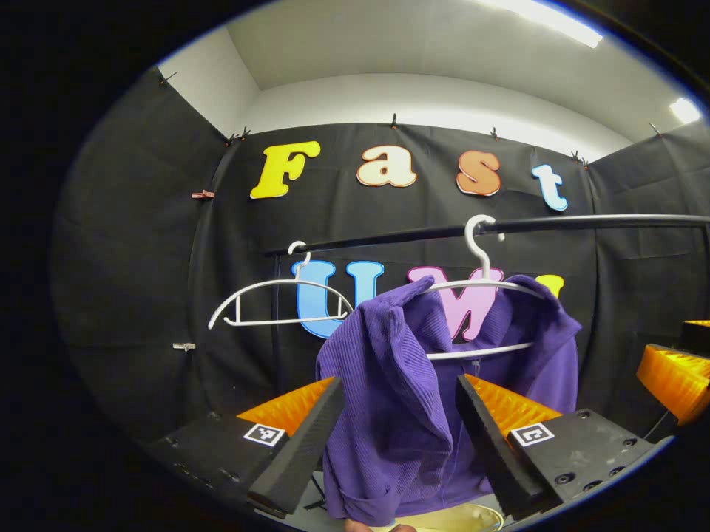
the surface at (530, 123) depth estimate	0.809 meters.
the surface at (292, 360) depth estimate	0.810 meters.
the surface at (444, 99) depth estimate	0.946 meters.
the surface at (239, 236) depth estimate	0.905 meters.
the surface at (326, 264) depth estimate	0.837 meters.
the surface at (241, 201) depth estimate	0.928 meters.
